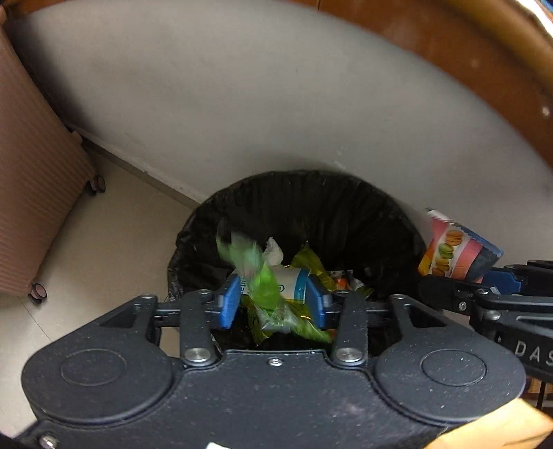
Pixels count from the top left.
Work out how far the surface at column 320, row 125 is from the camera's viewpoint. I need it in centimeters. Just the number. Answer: 24.1
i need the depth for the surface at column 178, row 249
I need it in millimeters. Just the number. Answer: 266
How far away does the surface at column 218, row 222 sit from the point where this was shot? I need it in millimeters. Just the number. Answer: 304
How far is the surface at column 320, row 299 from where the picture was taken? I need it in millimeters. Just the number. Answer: 103
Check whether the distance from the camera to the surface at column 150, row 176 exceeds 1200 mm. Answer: No.
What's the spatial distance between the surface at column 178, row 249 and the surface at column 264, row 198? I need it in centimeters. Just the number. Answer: 12.1
